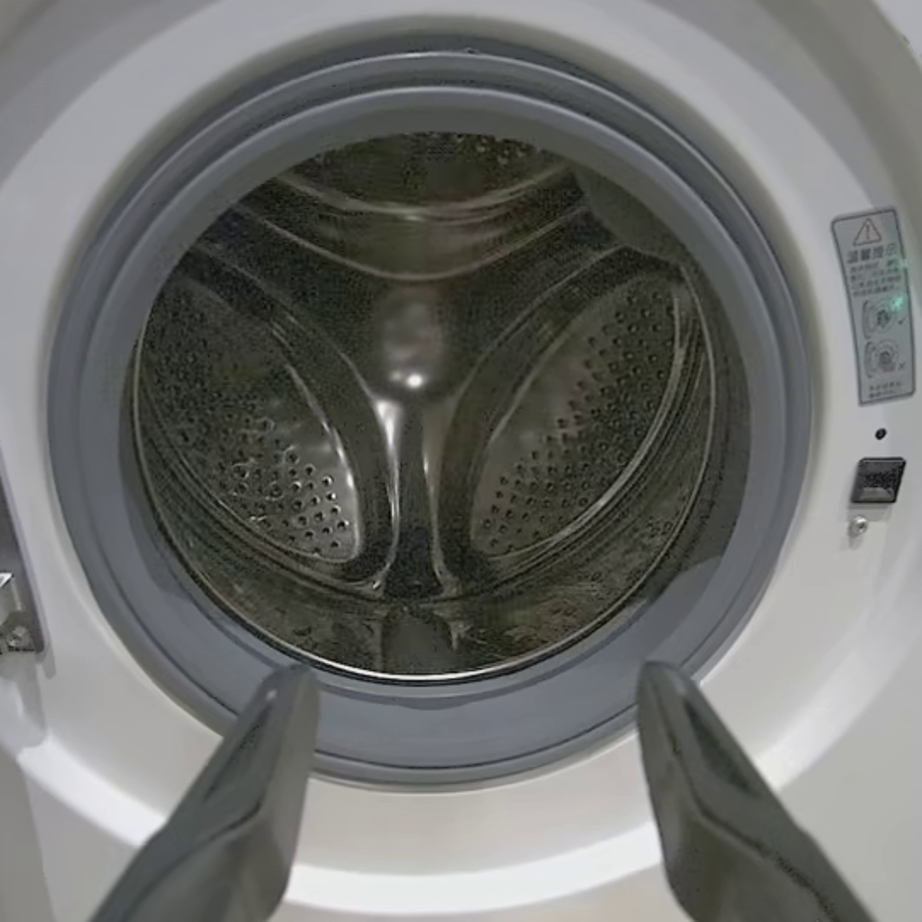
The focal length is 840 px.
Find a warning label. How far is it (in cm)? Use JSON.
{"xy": [871, 246], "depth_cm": 33.1}
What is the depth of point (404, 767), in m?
0.45
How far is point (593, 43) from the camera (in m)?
0.29
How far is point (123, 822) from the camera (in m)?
0.43
